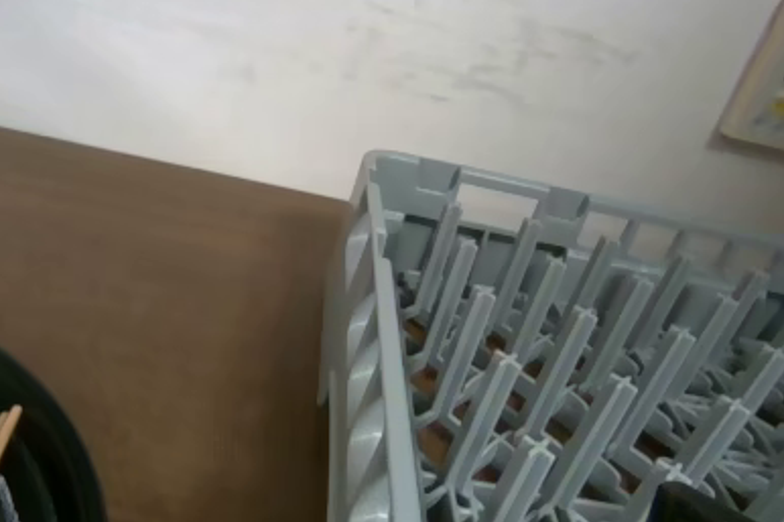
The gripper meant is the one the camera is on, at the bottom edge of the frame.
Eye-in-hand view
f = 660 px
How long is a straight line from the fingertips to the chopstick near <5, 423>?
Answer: Roughly 0.250 meters.
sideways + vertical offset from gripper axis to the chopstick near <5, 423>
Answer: 0.146 meters to the left, 0.113 meters down.
